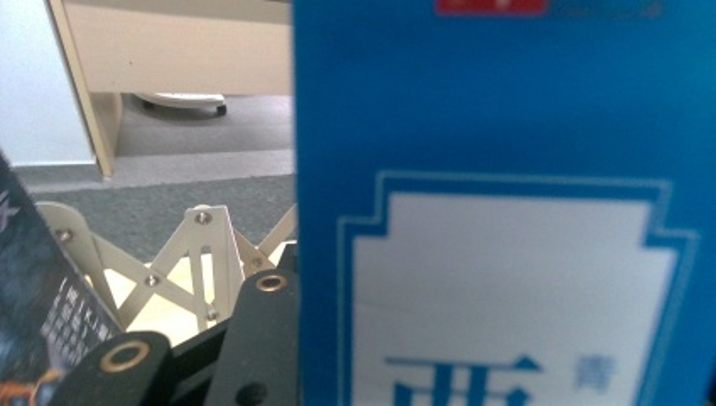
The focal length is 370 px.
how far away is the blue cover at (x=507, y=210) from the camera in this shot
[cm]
~4.4 cm

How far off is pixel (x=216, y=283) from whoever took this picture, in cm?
~25.7 cm

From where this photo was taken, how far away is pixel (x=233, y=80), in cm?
~133.2 cm

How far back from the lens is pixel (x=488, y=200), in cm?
~4.4 cm

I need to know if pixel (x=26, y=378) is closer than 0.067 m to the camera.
No

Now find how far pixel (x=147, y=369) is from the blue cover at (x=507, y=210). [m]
~0.063 m

